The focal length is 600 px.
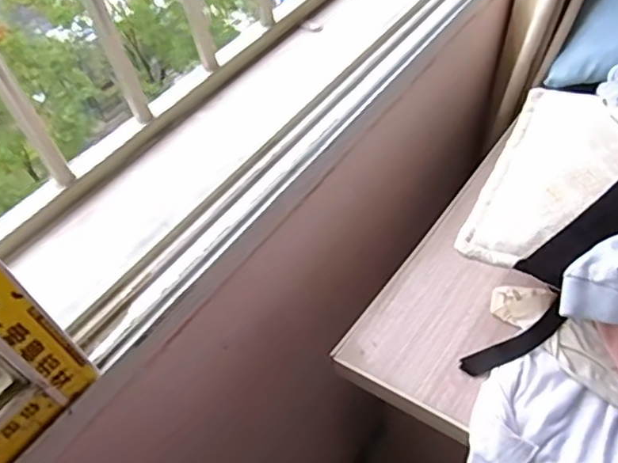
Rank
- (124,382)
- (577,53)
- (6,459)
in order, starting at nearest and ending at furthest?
(6,459)
(124,382)
(577,53)

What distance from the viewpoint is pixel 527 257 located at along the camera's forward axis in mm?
603

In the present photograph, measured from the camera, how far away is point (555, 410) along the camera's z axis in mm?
572

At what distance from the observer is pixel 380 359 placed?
2.163ft

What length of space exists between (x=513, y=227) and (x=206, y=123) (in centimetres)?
39.3

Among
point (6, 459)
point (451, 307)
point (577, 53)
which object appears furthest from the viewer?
point (577, 53)

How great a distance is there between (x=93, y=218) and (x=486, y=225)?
0.422m

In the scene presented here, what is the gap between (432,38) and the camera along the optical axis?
0.851 m

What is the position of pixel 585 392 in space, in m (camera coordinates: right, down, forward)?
(0.293, 0.170, 0.585)

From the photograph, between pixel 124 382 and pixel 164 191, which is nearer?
pixel 124 382

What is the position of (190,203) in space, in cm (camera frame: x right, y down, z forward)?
(-12.2, -2.8, 68.2)

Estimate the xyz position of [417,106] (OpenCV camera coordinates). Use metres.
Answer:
(0.153, -0.172, 0.830)

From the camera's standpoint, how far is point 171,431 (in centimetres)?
62.9

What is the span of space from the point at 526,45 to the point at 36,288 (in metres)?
0.729

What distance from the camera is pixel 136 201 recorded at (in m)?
0.702

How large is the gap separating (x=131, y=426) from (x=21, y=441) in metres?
0.102

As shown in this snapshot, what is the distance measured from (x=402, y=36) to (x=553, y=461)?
591mm

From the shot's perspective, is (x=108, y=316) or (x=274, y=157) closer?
(x=108, y=316)

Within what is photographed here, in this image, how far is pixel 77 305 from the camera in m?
0.631

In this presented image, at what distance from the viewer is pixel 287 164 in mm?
694

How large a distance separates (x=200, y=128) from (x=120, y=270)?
0.212 meters

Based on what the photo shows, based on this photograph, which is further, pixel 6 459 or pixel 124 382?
pixel 124 382

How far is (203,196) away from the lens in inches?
26.72
